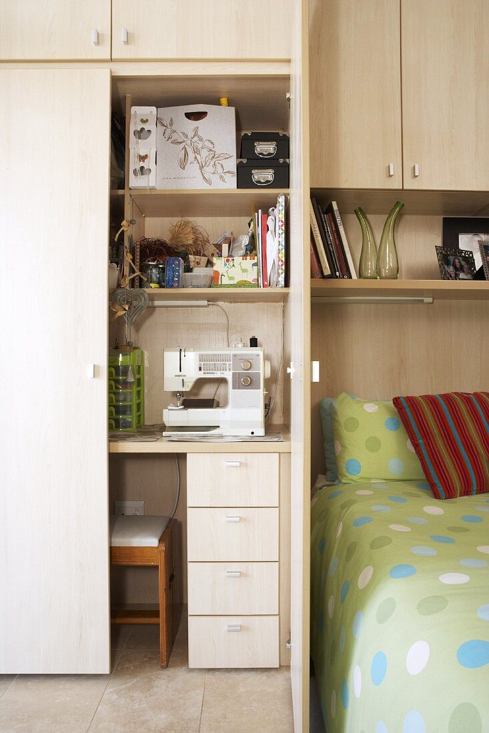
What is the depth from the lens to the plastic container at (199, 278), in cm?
214.8
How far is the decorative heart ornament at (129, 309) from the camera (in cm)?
209.2
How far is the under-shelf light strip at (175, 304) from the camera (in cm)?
233.4
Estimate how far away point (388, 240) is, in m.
2.180
